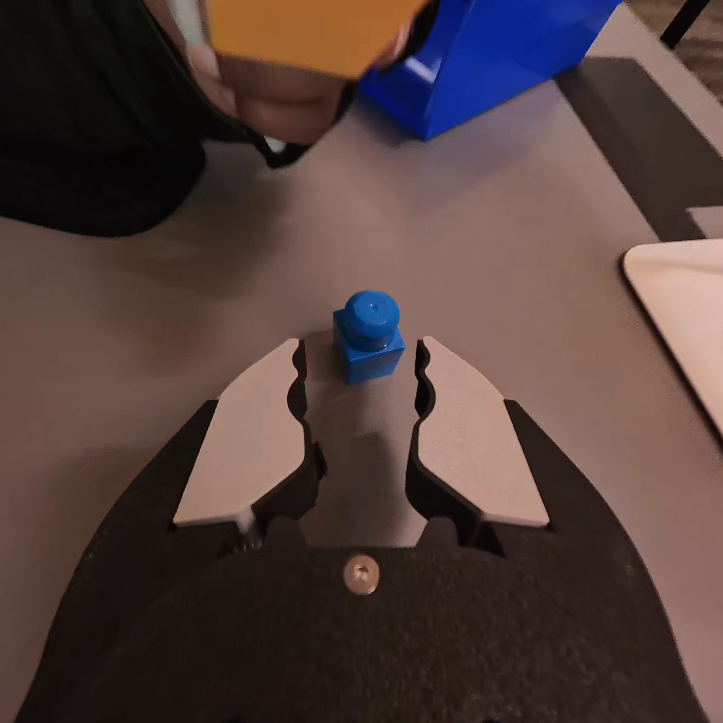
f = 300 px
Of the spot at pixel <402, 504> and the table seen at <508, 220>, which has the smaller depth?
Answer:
The spot at pixel <402, 504>.
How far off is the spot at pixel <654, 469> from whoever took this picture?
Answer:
18.2cm.
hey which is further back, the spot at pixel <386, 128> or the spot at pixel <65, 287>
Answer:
The spot at pixel <386, 128>.
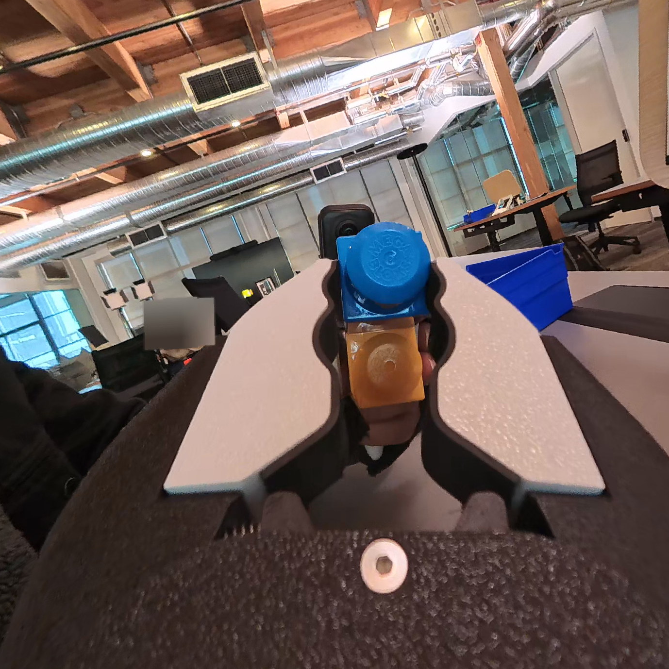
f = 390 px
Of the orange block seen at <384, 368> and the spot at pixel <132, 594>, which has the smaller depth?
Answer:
The spot at pixel <132, 594>.
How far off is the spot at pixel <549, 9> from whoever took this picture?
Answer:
325.1cm.
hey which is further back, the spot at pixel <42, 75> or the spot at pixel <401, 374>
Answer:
The spot at pixel <42, 75>.
